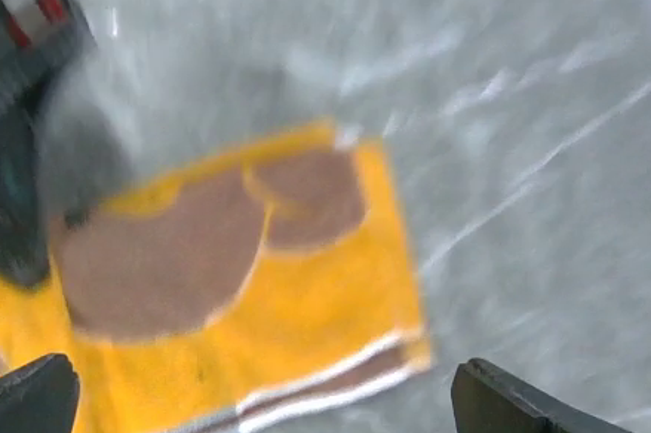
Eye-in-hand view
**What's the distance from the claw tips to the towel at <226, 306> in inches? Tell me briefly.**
6.4 in in a straight line.

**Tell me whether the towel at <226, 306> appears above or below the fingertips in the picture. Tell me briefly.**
In the picture, the towel at <226, 306> is above the fingertips.

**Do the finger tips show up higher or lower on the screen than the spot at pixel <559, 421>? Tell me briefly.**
In the image, the finger tips appear higher than the spot at pixel <559, 421>.

